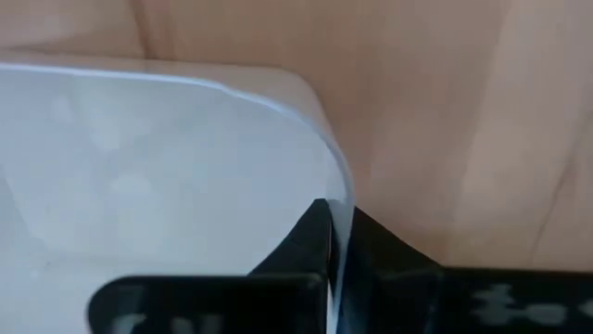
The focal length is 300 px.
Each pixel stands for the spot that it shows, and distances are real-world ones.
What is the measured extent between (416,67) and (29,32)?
7.13 inches

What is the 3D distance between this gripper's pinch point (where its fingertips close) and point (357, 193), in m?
0.056

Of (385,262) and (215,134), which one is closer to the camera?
(385,262)

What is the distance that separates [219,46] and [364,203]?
0.350 feet

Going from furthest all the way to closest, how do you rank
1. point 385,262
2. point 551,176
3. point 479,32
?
point 551,176 > point 479,32 > point 385,262

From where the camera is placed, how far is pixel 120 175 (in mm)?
157

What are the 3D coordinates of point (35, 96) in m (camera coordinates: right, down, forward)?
(-0.124, -0.033, 0.142)

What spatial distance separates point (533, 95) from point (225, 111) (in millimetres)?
136

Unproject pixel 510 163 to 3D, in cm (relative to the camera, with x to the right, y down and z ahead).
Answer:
(10.4, -0.1, 14.3)

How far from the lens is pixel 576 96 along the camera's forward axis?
0.127 metres

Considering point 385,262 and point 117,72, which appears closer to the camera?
point 385,262

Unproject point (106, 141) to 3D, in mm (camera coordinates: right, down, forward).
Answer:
(-95, -12, 149)

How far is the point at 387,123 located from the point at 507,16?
6.1 centimetres

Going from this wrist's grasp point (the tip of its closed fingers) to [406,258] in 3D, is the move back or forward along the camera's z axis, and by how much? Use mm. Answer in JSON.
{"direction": "back", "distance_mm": 45}

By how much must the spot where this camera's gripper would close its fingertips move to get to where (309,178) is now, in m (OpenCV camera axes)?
(-0.004, -0.012, 0.043)

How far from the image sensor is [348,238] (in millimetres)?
78

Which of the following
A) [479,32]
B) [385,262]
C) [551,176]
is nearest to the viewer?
[385,262]

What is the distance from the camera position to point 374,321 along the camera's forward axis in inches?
2.44

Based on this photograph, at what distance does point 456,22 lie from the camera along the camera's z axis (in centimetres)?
12.1

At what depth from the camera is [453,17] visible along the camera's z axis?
0.120m

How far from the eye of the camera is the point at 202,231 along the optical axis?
168mm

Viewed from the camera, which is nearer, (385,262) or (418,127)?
(385,262)

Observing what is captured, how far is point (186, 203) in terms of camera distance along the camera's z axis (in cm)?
16.2

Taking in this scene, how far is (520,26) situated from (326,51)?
0.077 m

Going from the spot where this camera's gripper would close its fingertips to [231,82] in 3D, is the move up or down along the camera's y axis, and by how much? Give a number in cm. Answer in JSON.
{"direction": "up", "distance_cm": 5.3}

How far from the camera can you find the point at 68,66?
0.430ft

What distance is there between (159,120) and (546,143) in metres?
0.181
